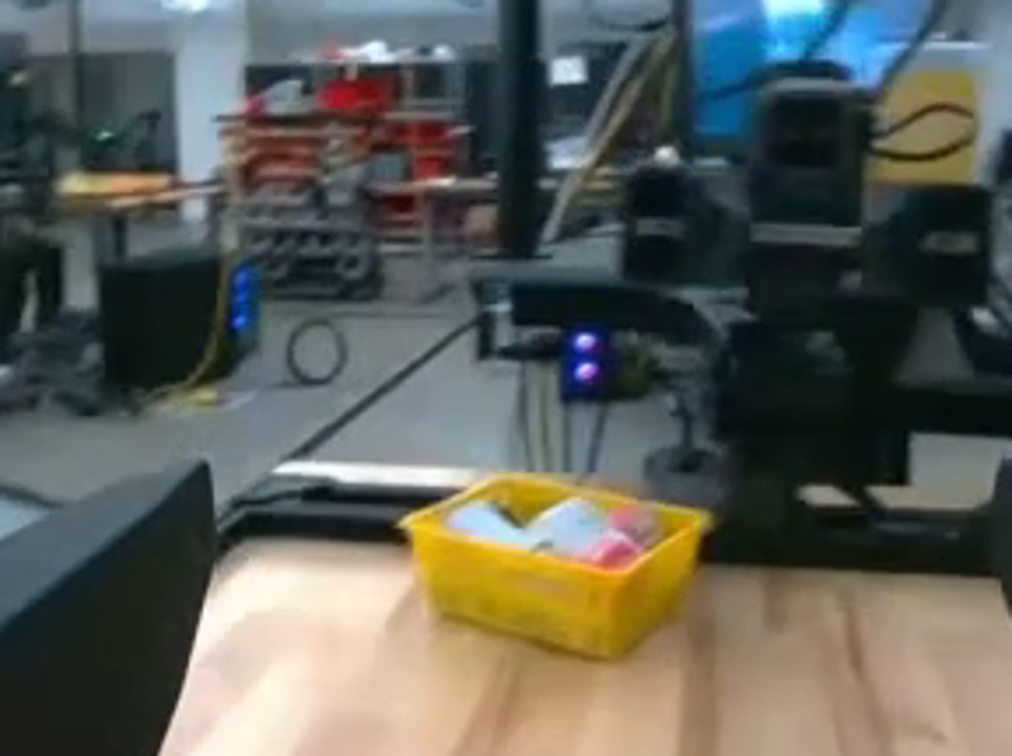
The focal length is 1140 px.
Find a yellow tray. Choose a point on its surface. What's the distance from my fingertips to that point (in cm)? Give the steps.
Where the fingertips would meet: pixel (612, 498), depth ≈ 11.0 cm
Yellow tray: pixel (558, 558), depth ≈ 61.5 cm
Forward = object depth − fingertip depth = 61.5 − 11.0 = 50.5 cm
Right of the fingertips ≈ 1.7 cm
Down from the fingertips ≈ 12.0 cm
Total distance = √(forward² + right² + down²) = √(50.5² + 1.7² + 12.0²) = 51.9 cm
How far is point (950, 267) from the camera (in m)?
0.575
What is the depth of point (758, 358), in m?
0.725
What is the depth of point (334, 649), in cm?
63.5
